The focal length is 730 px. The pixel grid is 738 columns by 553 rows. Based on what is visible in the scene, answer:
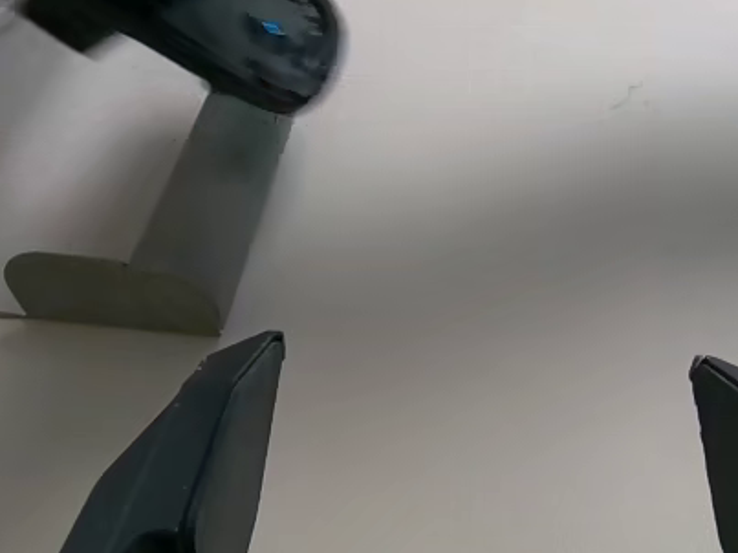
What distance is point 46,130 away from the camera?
10.19 inches

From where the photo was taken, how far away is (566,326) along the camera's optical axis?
0.208 metres

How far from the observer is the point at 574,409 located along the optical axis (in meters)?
0.190

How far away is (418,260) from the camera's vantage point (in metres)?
0.226

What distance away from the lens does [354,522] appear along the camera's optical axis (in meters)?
0.171

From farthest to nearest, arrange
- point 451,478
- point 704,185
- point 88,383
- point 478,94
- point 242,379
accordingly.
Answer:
point 478,94 → point 704,185 → point 88,383 → point 451,478 → point 242,379

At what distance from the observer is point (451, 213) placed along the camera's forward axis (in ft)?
0.787

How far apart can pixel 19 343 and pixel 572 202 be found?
176 mm

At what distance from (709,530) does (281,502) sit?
10.6cm

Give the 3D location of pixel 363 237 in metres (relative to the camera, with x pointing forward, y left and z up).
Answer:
(0.233, 0.001, 0.012)

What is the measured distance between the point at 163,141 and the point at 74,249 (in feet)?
0.178

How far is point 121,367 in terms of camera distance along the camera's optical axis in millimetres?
203

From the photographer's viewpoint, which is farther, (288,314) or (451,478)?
(288,314)

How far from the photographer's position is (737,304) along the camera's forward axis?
0.694 feet

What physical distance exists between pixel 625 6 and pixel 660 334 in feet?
0.599

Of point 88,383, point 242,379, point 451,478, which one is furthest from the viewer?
point 88,383

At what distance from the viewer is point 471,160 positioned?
0.843 ft

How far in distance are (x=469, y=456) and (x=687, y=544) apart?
57 mm

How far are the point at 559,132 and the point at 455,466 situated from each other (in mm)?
141

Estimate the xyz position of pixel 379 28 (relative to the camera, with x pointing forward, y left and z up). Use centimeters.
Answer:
(31.3, -0.5, 10.4)

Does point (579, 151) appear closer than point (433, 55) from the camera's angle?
Yes

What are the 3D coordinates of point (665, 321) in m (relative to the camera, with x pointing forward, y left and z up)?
(0.208, -0.089, -0.013)
